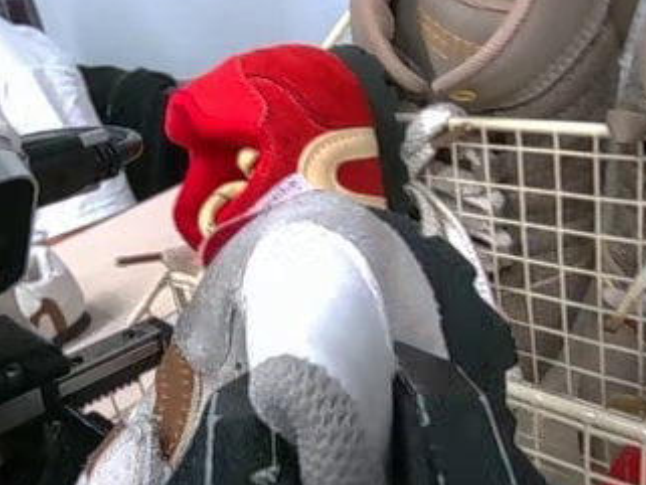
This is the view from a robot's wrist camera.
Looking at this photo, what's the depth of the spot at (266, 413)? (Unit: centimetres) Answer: approx. 6.9 cm
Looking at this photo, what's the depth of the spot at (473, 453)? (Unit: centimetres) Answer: approx. 6.7 cm
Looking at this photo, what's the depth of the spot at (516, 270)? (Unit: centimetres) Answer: approx. 26.6 cm
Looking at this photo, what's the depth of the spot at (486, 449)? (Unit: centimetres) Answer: approx. 6.7 cm
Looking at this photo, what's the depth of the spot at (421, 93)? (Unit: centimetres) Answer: approx. 26.2 cm
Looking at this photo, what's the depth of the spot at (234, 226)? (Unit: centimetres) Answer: approx. 23.6 cm
